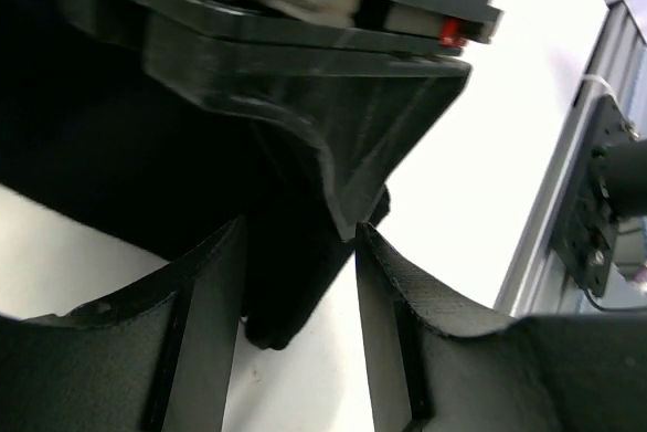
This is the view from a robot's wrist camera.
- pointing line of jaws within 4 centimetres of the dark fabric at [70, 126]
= no
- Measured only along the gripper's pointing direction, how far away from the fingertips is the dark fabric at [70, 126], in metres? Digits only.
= 0.022
